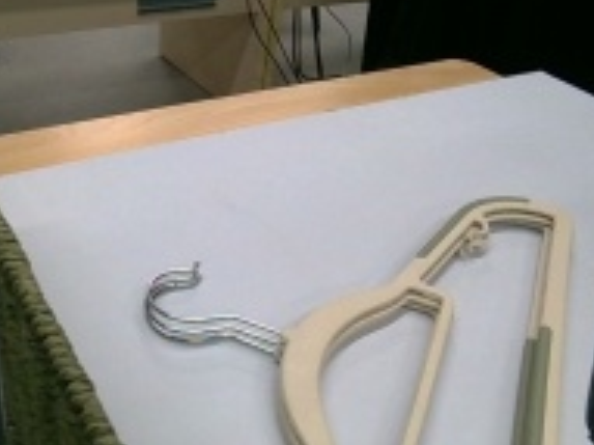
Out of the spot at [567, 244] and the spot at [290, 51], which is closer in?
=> spot at [567, 244]
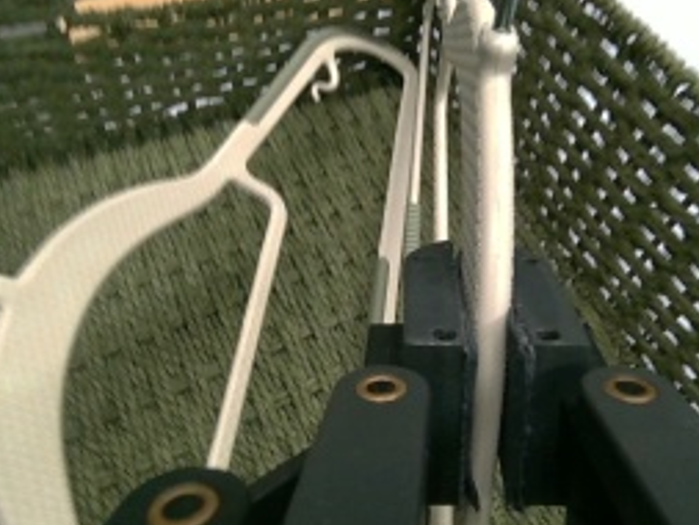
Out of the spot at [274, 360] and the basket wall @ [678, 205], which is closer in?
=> basket wall @ [678, 205]
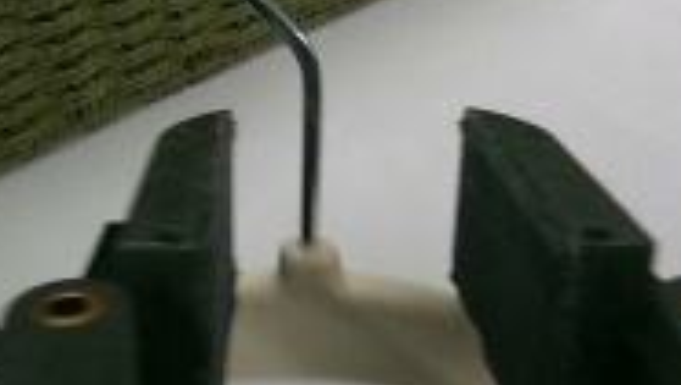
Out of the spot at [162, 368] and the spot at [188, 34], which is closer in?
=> spot at [162, 368]
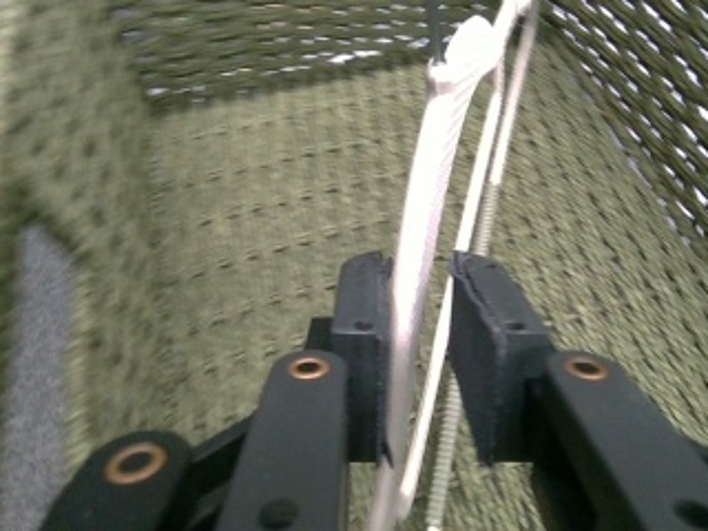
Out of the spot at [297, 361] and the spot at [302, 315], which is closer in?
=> spot at [297, 361]
